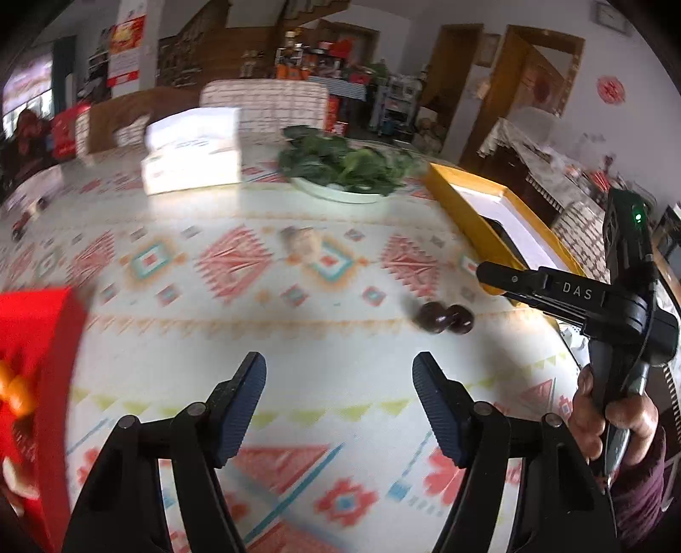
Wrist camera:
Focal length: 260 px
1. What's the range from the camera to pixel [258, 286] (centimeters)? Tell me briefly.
Close to 21.7 centimeters.
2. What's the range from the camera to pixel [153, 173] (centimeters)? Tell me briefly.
Close to 25.5 centimeters.
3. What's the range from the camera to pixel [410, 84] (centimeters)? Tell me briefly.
Close to 278.6 centimeters.
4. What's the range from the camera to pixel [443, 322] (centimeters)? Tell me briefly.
Close to 20.4 centimeters.
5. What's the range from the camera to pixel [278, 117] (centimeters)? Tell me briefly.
Close to 68.0 centimeters.
